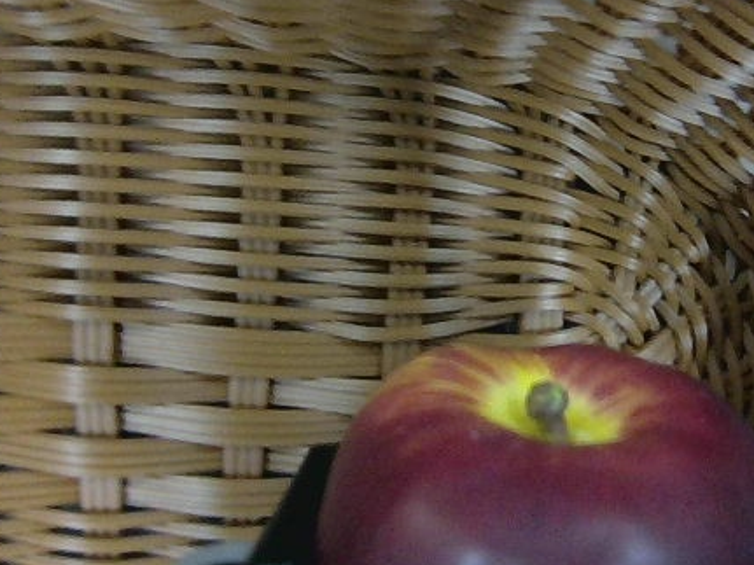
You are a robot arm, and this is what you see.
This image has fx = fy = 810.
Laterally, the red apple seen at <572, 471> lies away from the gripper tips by 0.003 metres to the right.
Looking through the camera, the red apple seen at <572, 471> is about 0.130 metres away.
